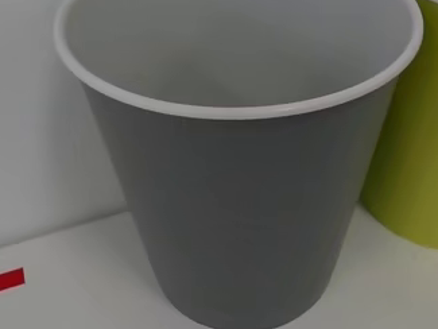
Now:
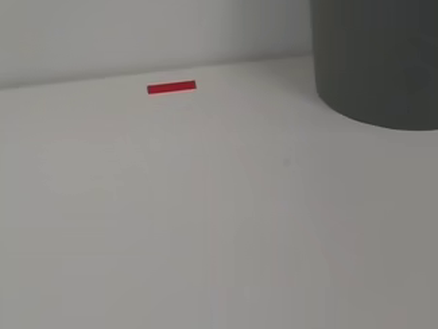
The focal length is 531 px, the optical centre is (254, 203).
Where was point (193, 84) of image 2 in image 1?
[20, 275]
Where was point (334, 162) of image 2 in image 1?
out of view
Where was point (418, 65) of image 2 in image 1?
[248, 293]
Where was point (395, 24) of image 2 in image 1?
[218, 269]
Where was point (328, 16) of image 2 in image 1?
[150, 241]
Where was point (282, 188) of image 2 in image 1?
out of view
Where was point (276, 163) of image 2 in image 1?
out of view
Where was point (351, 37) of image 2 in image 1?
[176, 267]
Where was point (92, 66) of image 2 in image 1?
out of view
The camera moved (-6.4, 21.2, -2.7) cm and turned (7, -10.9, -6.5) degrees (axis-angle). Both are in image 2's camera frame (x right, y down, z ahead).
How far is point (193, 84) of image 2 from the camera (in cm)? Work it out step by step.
In image 1: (20, 275)
Lens distortion: small
Without the rotation = (20, 275) rotated by (-7, 10.9, 6.5) degrees = (119, 315)
Parallax in y = 315 - 84 = 231 px
Pixels from centre = 315 - 203 = 112 px
Depth = (focal length × move down - pixels from centre × move ahead) / parallax = (531 × 21.2 - 112 × (-2.7)) / 231 = (11257.2 - (-302.4)) / 231 = 11559.6 / 231 = 50.0 cm
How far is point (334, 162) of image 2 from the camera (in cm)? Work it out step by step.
In image 1: out of view, so can't triangulate
Depth ≈ 39.1 cm
